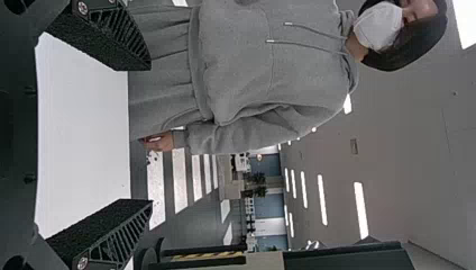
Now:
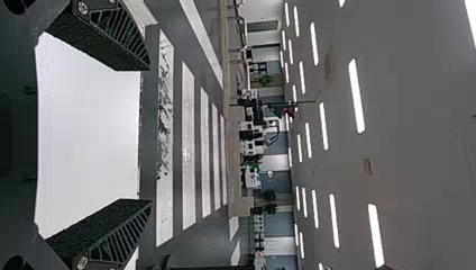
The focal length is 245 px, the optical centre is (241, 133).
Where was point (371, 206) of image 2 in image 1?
[356, 184]
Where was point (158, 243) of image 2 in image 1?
[151, 226]
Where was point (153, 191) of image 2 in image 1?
[143, 176]
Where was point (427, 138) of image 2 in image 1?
[410, 117]
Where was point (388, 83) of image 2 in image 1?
hidden
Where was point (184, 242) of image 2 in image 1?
[177, 225]
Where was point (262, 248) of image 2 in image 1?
[253, 229]
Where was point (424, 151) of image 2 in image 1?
[407, 129]
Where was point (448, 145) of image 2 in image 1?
[429, 123]
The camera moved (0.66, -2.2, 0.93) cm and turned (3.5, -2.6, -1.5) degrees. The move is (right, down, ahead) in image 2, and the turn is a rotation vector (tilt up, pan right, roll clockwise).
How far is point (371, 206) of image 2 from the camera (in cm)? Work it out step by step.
In image 1: (356, 184)
Lens distortion: small
Without the rotation = (356, 184) rotated by (-3.5, 2.6, 1.5) degrees = (370, 204)
Disparity in y = 204 - 206 = -2 px, too small to triangulate
Depth by eye ≈ 381.1 cm
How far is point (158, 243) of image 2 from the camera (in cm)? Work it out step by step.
In image 1: (151, 226)
Lens distortion: small
Without the rotation = (151, 226) rotated by (-3.5, 2.6, 1.5) degrees = (159, 240)
Disparity in y = 240 - 243 = -3 px, too small to triangulate
Depth by eye ≈ 230.3 cm
